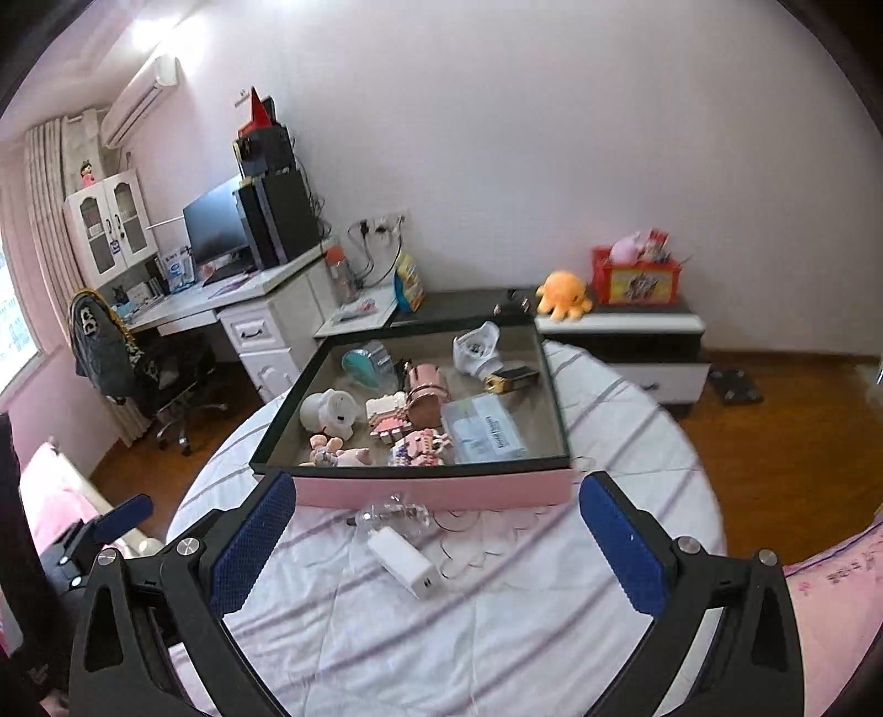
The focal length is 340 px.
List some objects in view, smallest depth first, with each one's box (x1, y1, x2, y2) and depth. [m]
- white power adapter: [367, 526, 442, 598]; 0.200 m
- pink and black box: [250, 315, 576, 510]; 0.231 m
- clear plastic case: [442, 393, 529, 464]; 0.292 m
- red box: [592, 246, 682, 306]; 1.034 m
- orange octopus plush: [536, 271, 593, 322]; 1.063 m
- black computer monitor: [183, 176, 251, 273]; 1.308 m

